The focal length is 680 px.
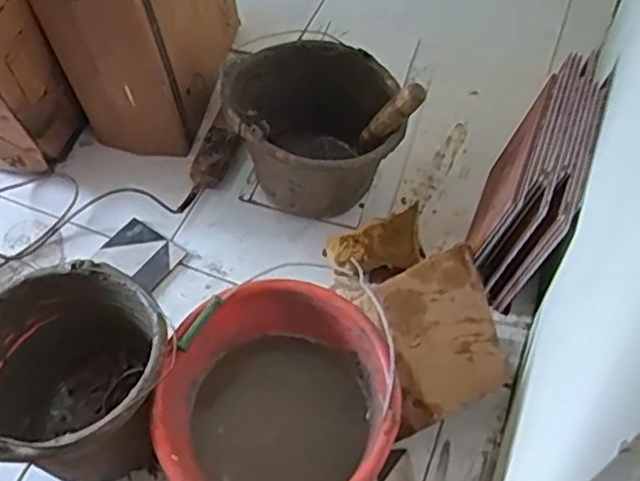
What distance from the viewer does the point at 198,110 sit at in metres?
1.280

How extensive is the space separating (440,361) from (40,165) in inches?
30.69

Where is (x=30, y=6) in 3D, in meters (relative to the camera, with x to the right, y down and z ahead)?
(-0.448, -0.361, 0.992)

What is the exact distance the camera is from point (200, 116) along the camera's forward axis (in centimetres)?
128.9

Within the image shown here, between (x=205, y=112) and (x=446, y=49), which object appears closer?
(x=205, y=112)

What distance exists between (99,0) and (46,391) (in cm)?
58.1

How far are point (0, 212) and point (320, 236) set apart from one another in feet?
1.908

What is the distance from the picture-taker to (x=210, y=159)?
3.870ft

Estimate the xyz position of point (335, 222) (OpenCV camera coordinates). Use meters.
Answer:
(0.025, -0.032, 1.163)

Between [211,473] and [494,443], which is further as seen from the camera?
[494,443]

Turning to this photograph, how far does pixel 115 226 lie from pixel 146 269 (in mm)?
107

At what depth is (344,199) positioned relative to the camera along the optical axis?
113.6 cm

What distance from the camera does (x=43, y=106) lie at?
45.15 inches

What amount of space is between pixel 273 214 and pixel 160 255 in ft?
0.675

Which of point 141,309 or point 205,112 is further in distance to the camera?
point 205,112

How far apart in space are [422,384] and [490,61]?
86.3cm

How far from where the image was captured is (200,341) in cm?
85.0

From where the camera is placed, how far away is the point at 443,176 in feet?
3.978

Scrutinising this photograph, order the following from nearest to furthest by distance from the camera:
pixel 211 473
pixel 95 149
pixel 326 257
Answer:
1. pixel 211 473
2. pixel 326 257
3. pixel 95 149

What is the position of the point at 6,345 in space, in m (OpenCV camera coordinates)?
(-0.434, 0.146, 0.921)

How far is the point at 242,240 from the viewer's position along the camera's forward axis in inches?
44.88

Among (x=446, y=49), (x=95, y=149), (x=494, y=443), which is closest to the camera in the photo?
(x=494, y=443)

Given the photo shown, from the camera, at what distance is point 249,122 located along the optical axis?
985 millimetres
